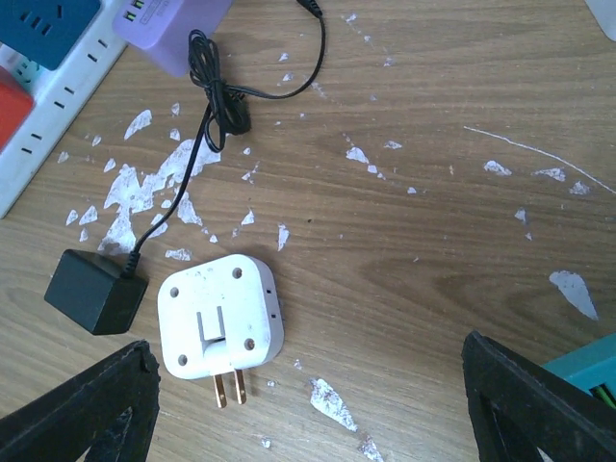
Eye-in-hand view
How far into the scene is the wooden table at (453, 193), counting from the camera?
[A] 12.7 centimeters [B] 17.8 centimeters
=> B
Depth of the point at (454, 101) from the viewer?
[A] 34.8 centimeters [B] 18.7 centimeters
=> B
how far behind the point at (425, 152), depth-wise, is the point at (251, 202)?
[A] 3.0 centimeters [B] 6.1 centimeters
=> A
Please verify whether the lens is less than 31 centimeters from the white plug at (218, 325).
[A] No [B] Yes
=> B
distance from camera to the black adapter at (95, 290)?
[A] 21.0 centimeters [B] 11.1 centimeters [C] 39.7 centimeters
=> A
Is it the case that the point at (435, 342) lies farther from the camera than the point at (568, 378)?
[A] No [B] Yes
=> B
